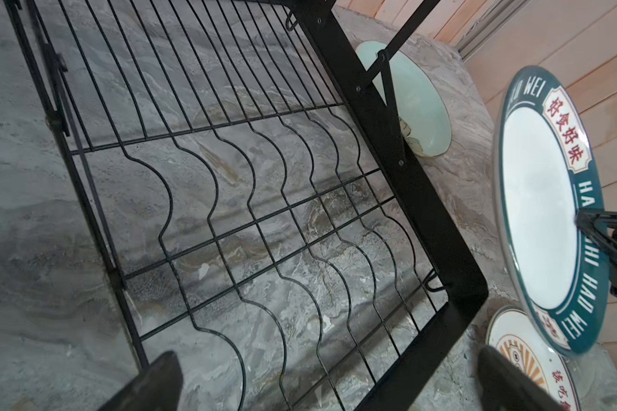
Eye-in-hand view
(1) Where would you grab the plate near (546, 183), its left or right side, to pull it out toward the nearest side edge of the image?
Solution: Right.
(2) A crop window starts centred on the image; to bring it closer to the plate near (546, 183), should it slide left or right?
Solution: Right.
